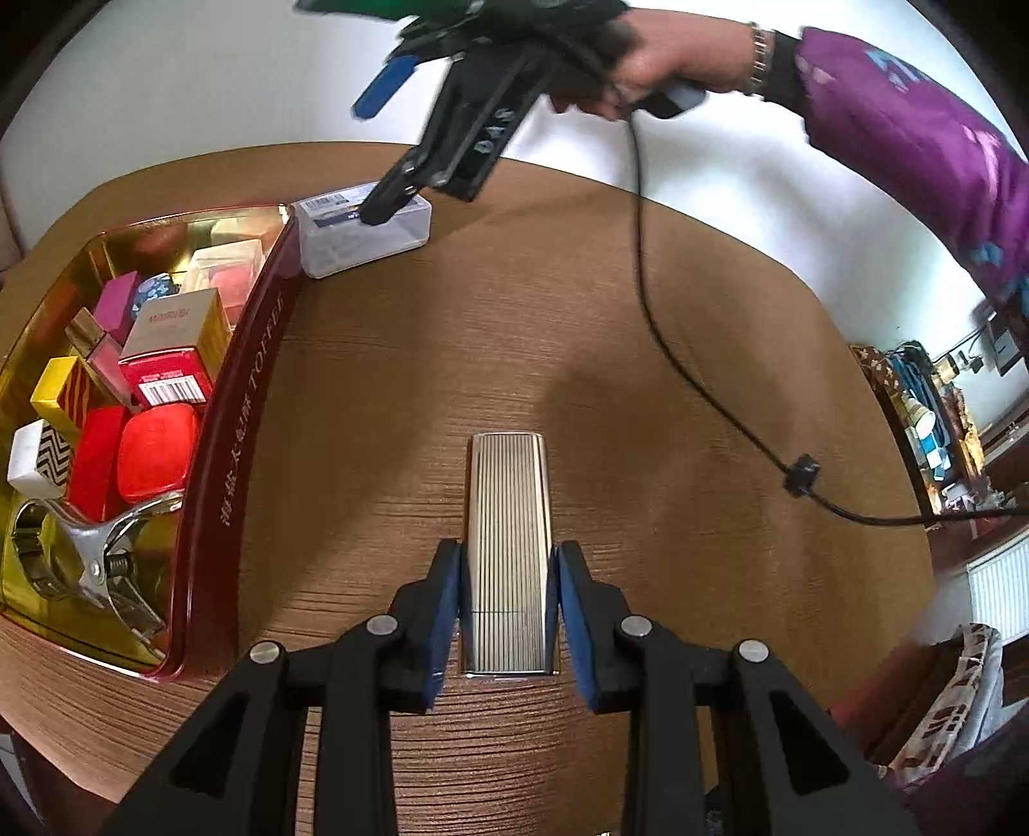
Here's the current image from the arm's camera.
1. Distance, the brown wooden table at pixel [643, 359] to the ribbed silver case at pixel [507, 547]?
18.5 centimeters
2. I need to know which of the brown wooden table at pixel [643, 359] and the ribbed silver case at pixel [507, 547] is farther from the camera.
The brown wooden table
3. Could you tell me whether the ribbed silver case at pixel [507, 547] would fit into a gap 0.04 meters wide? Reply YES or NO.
YES
